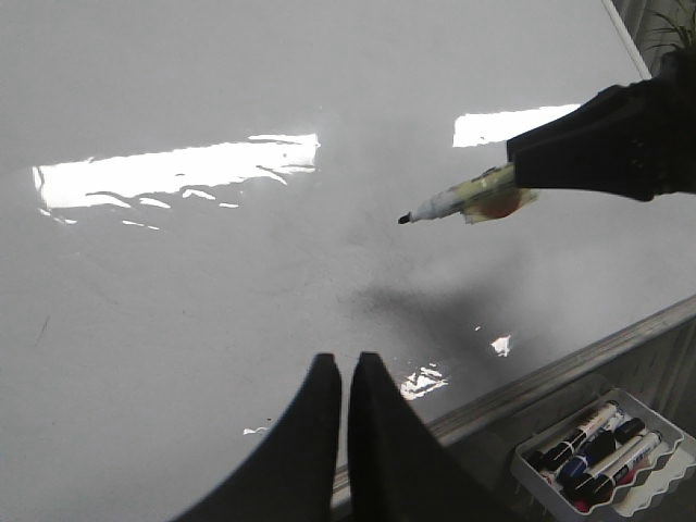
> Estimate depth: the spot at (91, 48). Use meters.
0.334 m.
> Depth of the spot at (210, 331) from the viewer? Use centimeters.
31.4 cm.
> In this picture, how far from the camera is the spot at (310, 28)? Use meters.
0.423 m.
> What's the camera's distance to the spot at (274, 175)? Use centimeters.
36.8 cm.
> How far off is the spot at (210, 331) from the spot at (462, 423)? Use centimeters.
18.6 cm.
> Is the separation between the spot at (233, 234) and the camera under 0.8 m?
Yes.
